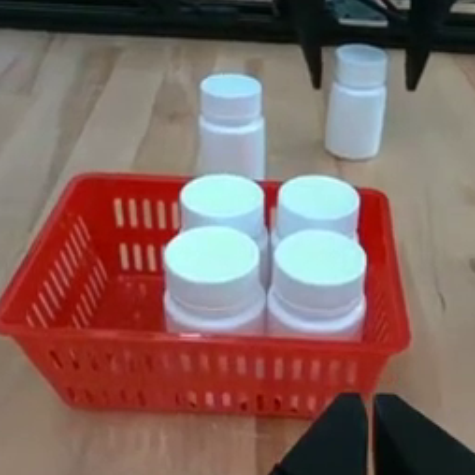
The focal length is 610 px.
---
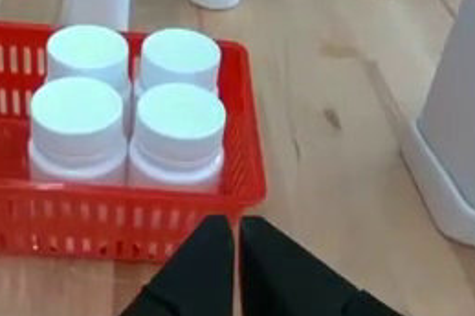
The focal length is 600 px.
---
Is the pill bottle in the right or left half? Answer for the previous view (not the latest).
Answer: right
